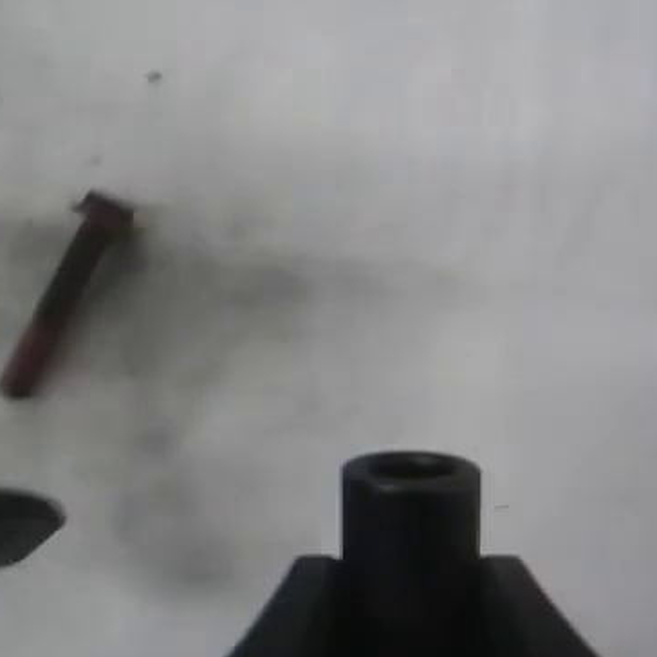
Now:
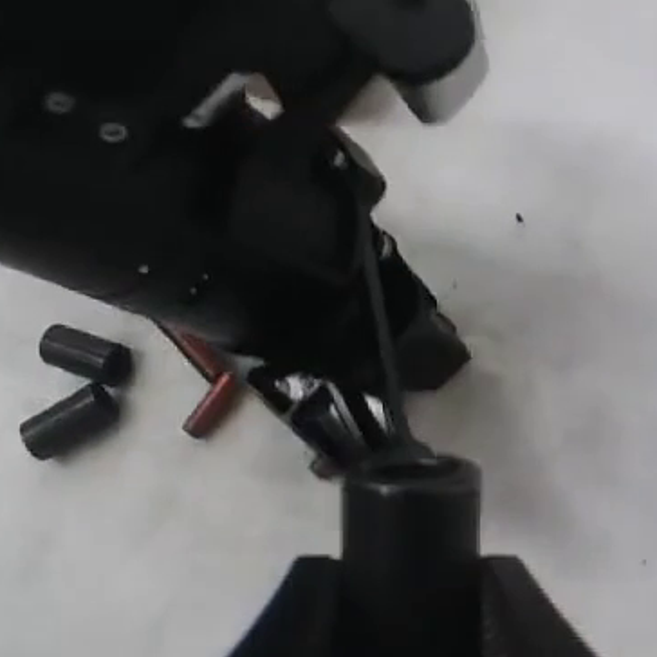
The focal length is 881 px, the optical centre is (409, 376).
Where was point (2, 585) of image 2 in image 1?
out of view
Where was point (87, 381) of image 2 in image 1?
out of view
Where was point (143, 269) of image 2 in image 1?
moved
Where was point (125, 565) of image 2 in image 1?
out of view
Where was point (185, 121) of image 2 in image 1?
moved
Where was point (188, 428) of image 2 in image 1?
out of view
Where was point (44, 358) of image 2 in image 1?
out of view
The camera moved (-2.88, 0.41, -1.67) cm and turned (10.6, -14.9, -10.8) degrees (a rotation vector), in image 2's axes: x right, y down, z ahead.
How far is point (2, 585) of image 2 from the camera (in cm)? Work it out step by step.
Same point in image 1: out of view, so can't triangulate
Depth: about 35.1 cm
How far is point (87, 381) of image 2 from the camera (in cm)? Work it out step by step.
Same point in image 1: out of view, so can't triangulate
Depth: about 37.4 cm
